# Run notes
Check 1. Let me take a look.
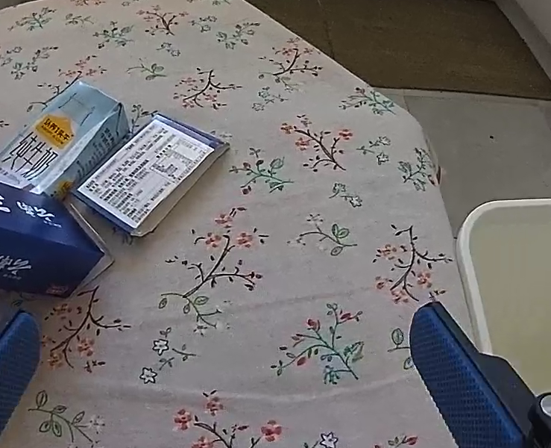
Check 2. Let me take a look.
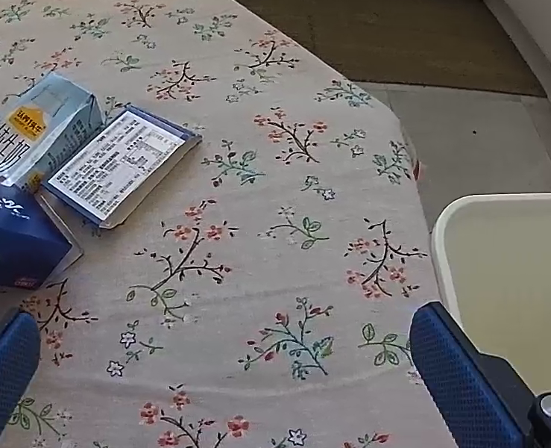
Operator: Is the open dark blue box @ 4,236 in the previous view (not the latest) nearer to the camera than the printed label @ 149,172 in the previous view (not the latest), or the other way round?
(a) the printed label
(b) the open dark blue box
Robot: (b)
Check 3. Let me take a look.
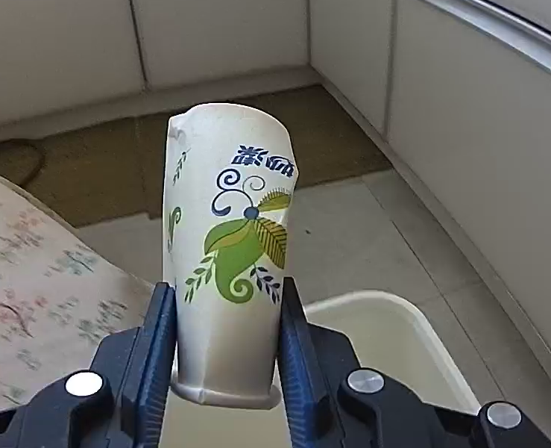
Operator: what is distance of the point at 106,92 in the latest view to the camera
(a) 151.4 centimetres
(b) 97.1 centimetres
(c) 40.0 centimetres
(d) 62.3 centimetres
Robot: (b)
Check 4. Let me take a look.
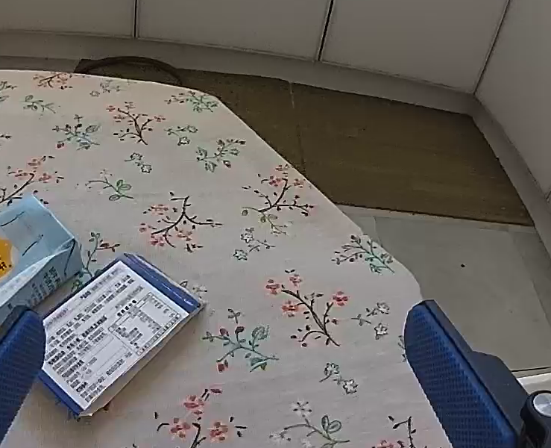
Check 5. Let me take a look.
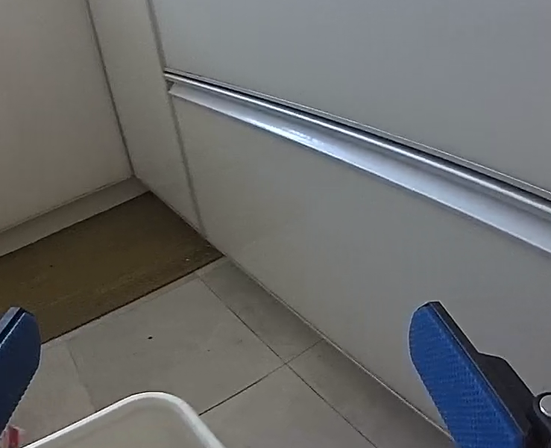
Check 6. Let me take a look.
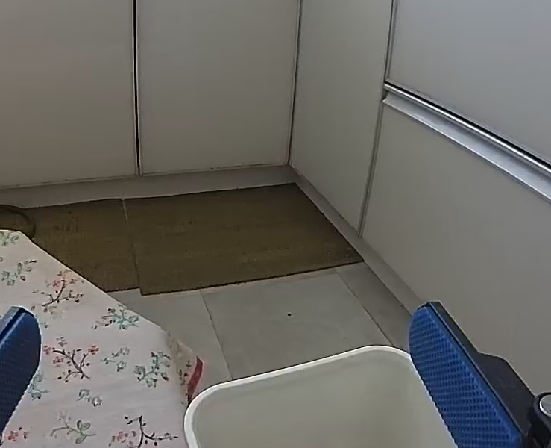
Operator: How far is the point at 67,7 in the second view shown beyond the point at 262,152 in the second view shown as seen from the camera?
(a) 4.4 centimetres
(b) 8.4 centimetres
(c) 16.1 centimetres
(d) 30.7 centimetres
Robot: (b)
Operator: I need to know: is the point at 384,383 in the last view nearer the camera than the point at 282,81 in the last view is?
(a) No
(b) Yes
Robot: (b)
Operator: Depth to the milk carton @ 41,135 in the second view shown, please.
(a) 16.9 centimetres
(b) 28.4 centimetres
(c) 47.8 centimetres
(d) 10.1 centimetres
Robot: (b)
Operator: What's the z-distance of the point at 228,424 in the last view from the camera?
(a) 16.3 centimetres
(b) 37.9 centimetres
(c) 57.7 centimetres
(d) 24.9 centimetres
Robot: (b)
